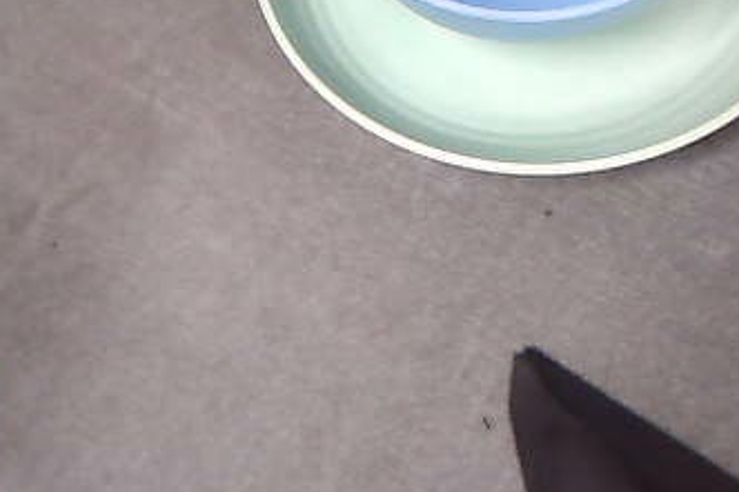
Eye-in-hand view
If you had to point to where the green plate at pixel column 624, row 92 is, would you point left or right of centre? right
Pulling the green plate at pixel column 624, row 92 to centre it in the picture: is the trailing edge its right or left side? right
